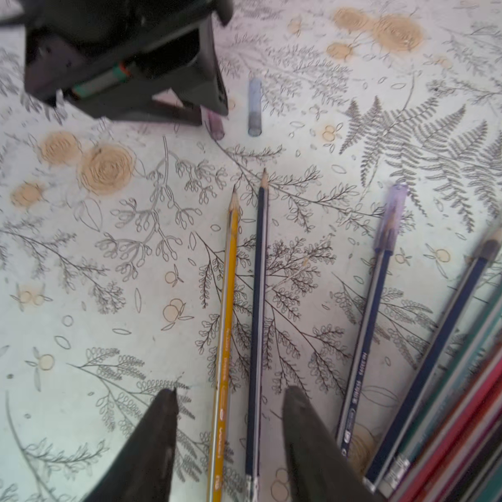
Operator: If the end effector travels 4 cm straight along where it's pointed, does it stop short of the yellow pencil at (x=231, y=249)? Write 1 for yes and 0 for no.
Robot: 1
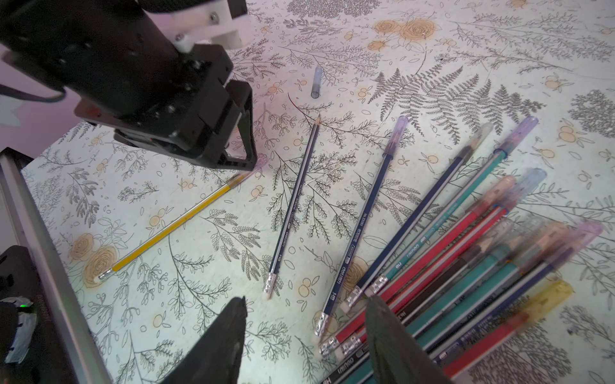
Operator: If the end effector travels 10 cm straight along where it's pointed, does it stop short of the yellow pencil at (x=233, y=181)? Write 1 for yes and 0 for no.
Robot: 1
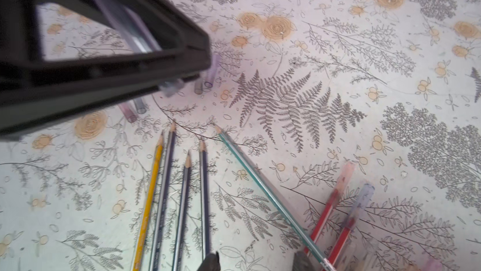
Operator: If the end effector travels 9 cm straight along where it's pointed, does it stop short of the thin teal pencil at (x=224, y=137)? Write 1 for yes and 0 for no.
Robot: 1
